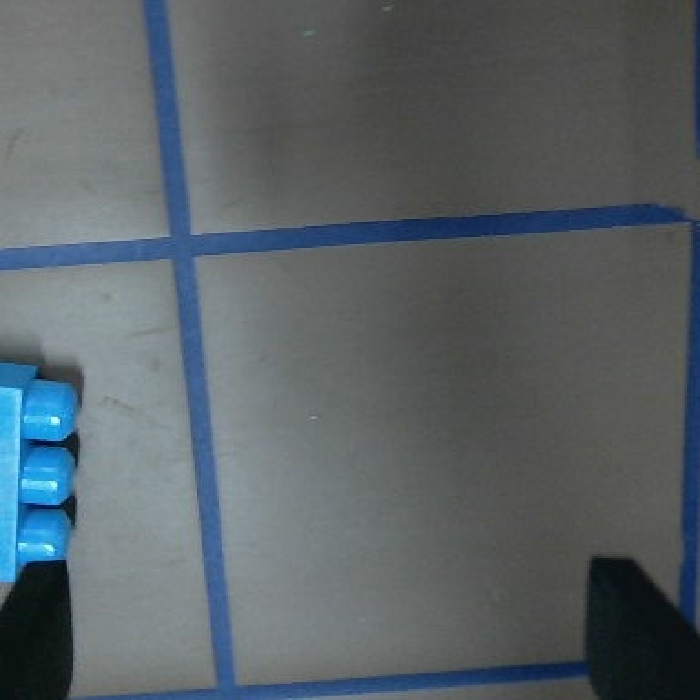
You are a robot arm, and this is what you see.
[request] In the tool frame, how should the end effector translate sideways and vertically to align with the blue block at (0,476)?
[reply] 130 mm left, 57 mm down
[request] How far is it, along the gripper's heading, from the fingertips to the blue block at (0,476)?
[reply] 206 mm
